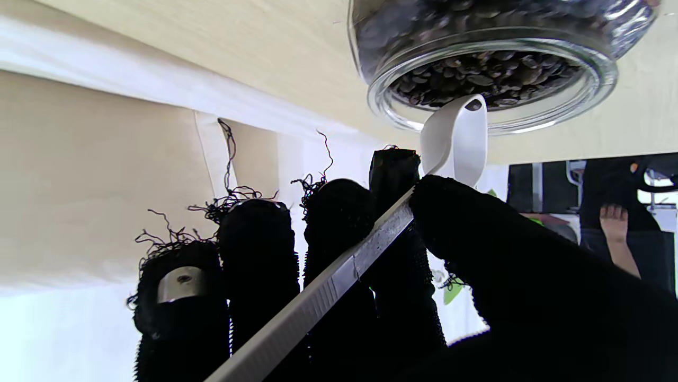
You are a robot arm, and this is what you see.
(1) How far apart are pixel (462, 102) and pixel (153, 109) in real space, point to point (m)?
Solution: Close to 0.361 m.
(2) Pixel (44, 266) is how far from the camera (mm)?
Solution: It's 267 mm away.
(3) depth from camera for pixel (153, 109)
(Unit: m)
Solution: That's 0.353 m.
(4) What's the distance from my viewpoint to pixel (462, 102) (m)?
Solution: Roughly 0.132 m.
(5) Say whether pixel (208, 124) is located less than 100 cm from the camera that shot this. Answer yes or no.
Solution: Yes.
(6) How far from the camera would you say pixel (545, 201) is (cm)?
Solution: Roughly 240.9 cm from the viewpoint.
